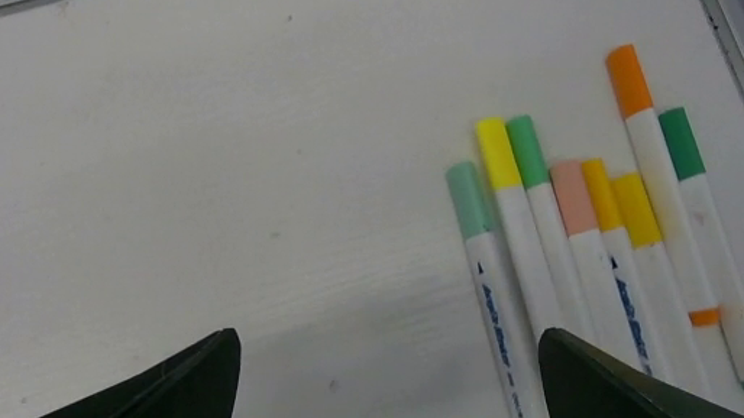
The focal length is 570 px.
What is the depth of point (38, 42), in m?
0.243
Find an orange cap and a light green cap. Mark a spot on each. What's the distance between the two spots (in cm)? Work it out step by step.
Orange cap: pixel (624, 68), depth ≈ 24.5 cm
Light green cap: pixel (463, 180), depth ≈ 23.6 cm
Offset across the image ≈ 8.7 cm
Depth offset = 24.5 − 23.6 = 0.9 cm
Total distance = √(offset across the image² + depth offset²) = √(8.7² + 0.9²) = 8.7 cm
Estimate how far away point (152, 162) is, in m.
0.237
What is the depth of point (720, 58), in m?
0.258
